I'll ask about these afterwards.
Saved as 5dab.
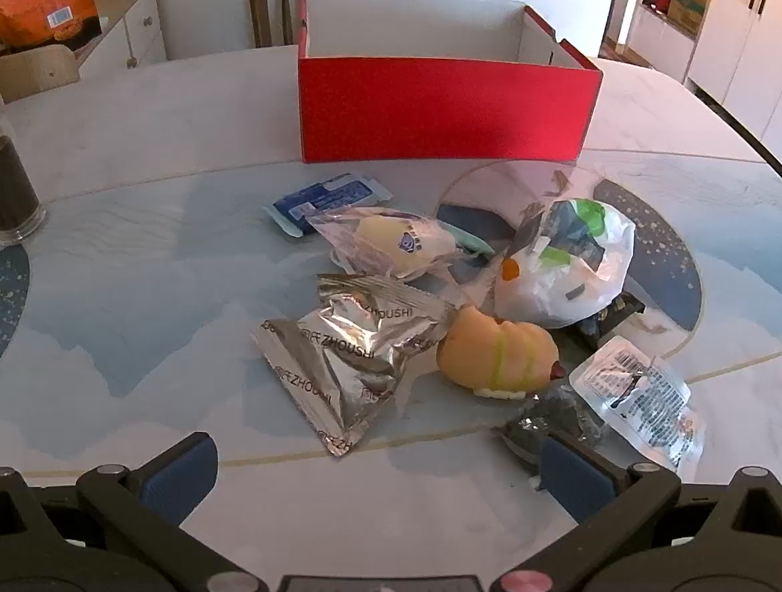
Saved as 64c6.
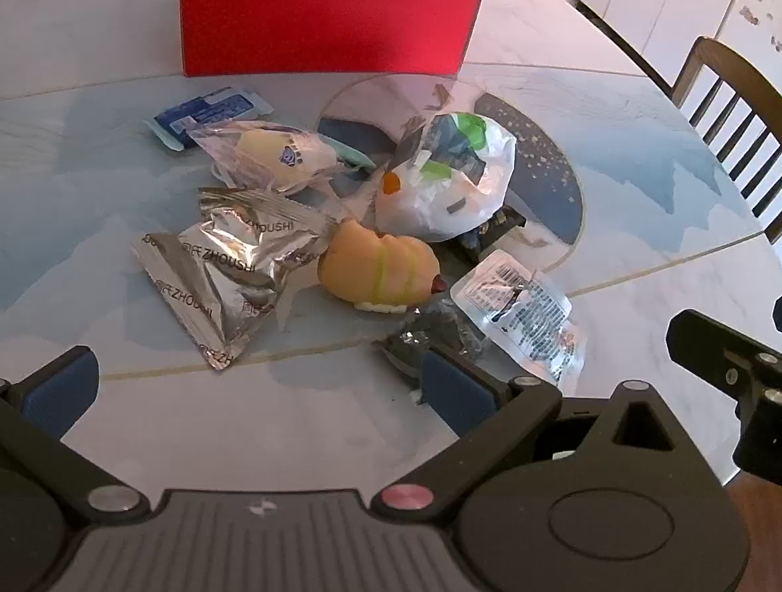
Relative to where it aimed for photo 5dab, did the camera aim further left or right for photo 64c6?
Right
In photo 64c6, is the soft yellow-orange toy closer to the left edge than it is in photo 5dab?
Yes
